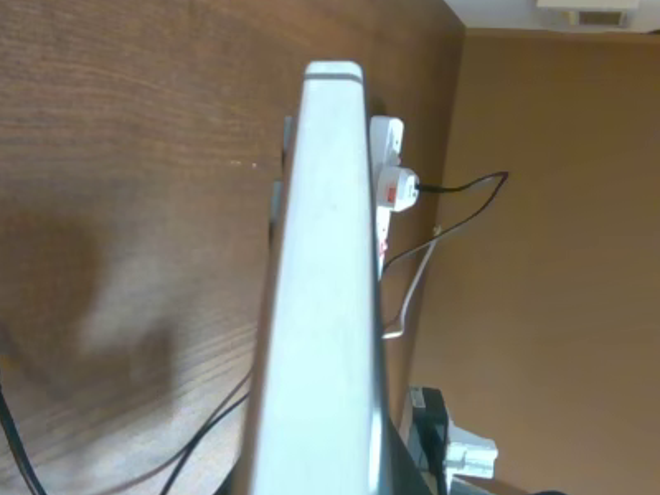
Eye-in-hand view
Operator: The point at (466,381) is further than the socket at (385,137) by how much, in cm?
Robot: Around 37.7 cm deeper.
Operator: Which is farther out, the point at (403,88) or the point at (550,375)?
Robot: The point at (550,375) is further away.
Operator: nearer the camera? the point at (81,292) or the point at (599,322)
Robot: The point at (81,292) is closest.
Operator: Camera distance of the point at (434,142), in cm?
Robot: Around 89.7 cm.
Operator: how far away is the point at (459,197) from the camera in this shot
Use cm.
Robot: 98.5 cm.
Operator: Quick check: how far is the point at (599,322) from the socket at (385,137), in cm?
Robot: I'd say 53.5 cm.
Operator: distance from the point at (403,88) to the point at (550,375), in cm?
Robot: Just about 56.8 cm.
